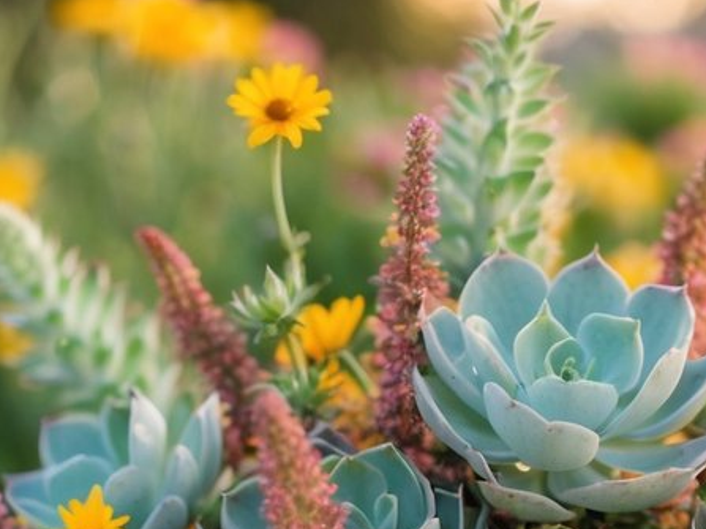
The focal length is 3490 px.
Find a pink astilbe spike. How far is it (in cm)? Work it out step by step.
Location: (406, 296)
Edges: (406, 457), (422, 114)
Apparent span = √((422 − 406)² + (457 − 114)²) = 343 px
True span ≈ 13.9 cm
Distance from the camera = focal length × true span ÷ apparent span = 3490 × 13.9 ÷ 343 = 141.4 cm
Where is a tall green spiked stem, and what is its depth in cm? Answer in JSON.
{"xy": [503, 116], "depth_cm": 147.6}
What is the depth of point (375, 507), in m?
1.394
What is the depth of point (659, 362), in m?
1.352
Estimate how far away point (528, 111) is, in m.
1.480
